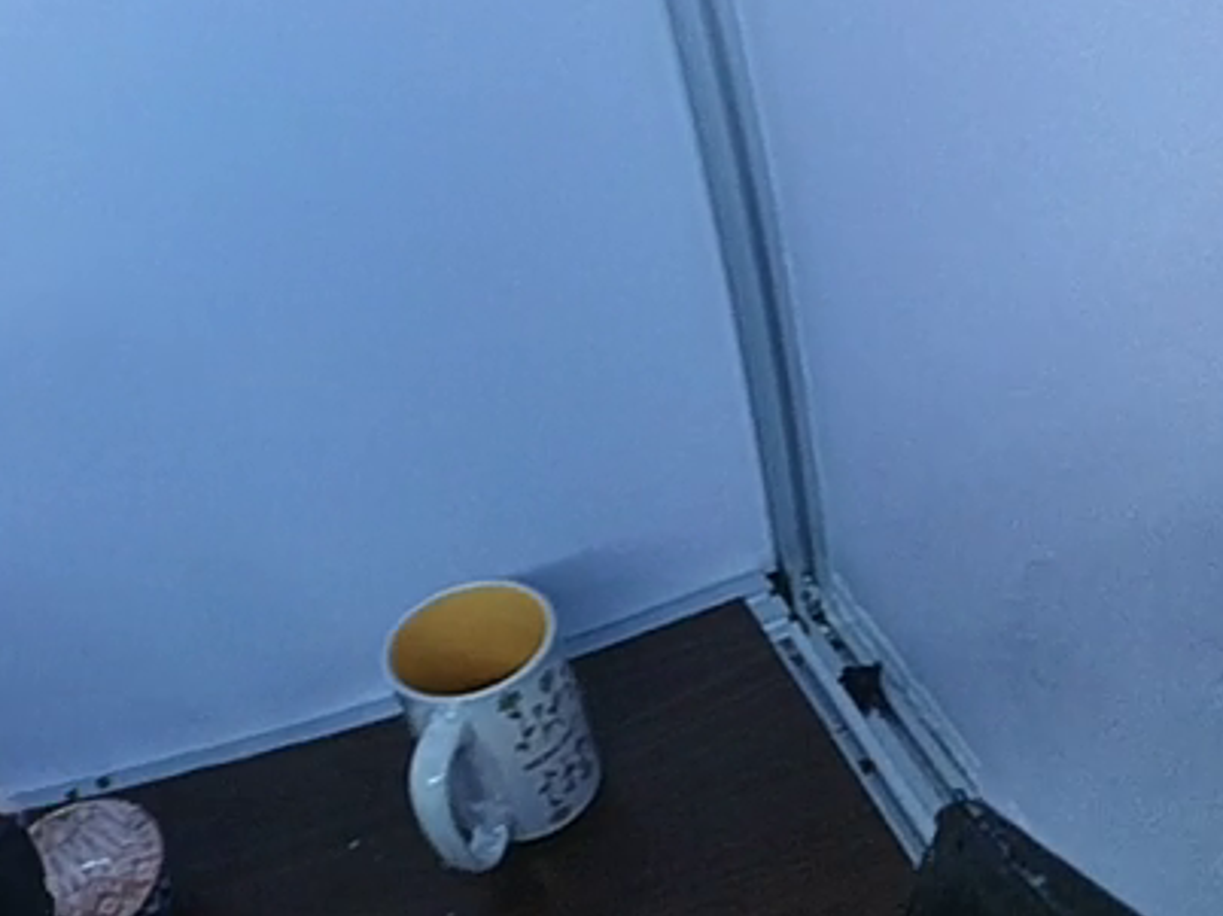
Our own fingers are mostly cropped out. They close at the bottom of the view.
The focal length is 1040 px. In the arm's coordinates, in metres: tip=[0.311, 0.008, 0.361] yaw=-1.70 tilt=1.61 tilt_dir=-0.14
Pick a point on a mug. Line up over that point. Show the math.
Mug: pixel (503, 771)
Going straight down, the gripper lands: below the picture
Gap right in the picture ~ -0.065 m
Gap up in the picture ~ 0.292 m
Picture right, in the arm's axes = (cos(yaw), sin(yaw)) = (cos(-1.70), sin(-1.70)) = (-0.129, -0.992)
Picture up, in the arm's axes = (-sin(yaw), cos(yaw)) = (0.992, -0.129)
Move = gap right * picture right + gap up * picture up = -0.065 * (-0.129, -0.992) + 0.292 * (0.992, -0.129) = (0.298, 0.027) m
New position = tip + move = (0.311, 0.008) + (0.298, 0.027) = (0.609, 0.035) m
Distance to move = sqrt(0.298**2 + 0.027**2) = 0.299 m
Lined up before the move (within 0.02 m)? 0.299 >= 0.02, so no
